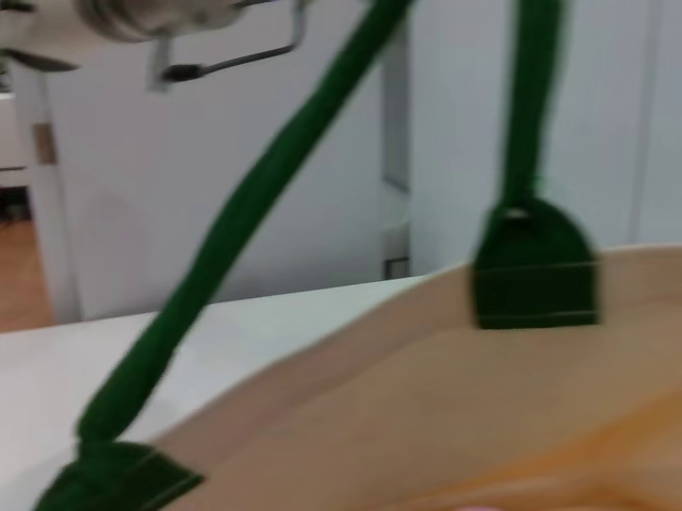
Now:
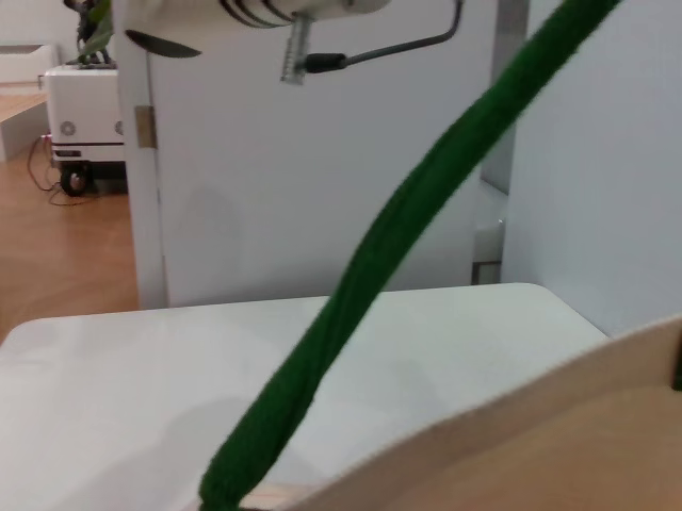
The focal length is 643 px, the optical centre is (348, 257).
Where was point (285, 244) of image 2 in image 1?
[196, 252]
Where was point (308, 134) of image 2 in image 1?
[211, 144]
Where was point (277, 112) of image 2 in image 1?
[178, 123]
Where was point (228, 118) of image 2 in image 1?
[129, 132]
